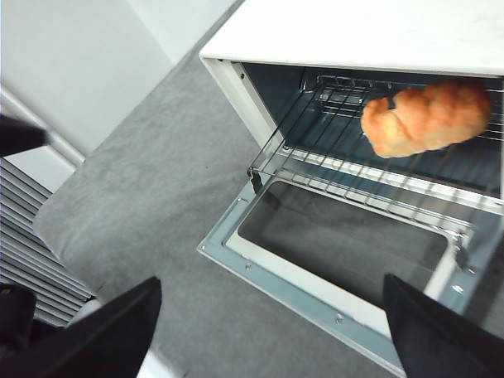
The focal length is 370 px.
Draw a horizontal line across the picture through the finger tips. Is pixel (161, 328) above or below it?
below

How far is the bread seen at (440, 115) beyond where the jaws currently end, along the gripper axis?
approximately 21.5 centimetres

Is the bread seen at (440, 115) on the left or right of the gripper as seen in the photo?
right

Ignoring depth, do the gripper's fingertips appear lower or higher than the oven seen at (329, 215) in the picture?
lower

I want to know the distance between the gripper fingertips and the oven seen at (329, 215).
approximately 33.7 centimetres

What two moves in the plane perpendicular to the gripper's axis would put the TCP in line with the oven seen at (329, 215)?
7.1 centimetres right; 11.2 centimetres down

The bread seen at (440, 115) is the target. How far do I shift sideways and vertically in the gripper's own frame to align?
14.2 centimetres right; 2.2 centimetres up

